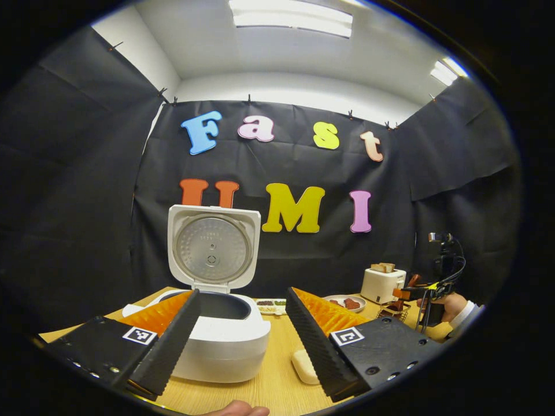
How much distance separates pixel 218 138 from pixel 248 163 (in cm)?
24.6

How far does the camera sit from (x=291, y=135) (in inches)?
40.24

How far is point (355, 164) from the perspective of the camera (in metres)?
1.020

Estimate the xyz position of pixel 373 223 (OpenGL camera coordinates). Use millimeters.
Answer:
(578, -100, -995)

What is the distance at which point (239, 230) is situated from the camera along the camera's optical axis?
448 millimetres

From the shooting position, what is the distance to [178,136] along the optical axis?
89.2 centimetres

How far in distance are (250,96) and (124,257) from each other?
55.39 inches

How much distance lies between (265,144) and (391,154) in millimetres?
880

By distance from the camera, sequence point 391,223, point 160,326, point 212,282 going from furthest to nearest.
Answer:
1. point 391,223
2. point 212,282
3. point 160,326

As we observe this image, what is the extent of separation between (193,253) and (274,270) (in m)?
0.540

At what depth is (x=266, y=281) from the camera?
33.97 inches

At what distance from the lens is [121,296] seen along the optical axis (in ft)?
1.904

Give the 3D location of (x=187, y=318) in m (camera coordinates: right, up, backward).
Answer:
(-0.058, -0.087, -0.094)

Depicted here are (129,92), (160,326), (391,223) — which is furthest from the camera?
(391,223)

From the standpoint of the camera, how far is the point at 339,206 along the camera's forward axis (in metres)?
0.998

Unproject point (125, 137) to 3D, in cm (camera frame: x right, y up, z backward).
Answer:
(-74.4, 41.8, -62.8)

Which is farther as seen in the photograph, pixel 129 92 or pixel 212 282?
pixel 129 92

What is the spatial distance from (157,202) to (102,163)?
1.251 feet

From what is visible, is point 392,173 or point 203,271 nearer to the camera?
point 203,271

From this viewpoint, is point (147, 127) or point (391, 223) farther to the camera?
point (391, 223)

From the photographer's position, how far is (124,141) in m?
0.623

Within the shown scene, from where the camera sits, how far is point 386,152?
1076mm

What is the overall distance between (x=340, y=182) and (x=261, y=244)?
0.581 m
